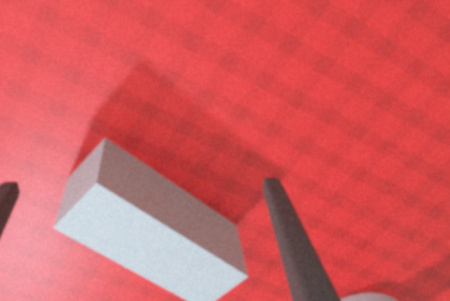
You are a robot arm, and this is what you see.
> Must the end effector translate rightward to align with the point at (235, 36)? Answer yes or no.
yes
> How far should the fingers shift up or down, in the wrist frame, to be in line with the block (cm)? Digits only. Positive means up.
-11.5
